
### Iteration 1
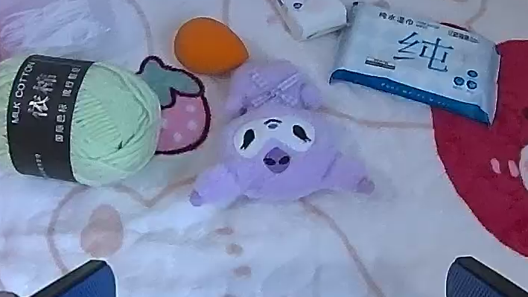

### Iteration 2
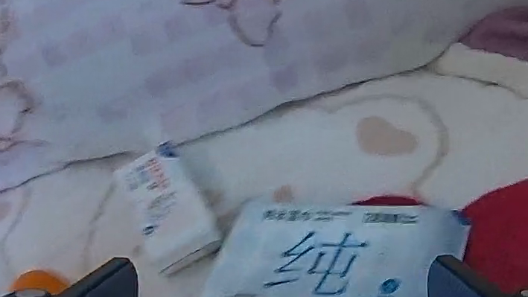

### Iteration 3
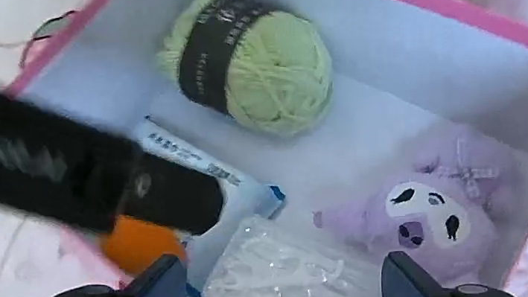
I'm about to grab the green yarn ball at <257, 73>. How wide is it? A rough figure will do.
8 cm
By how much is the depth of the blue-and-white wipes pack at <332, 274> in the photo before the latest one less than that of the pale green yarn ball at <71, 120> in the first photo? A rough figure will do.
5 cm
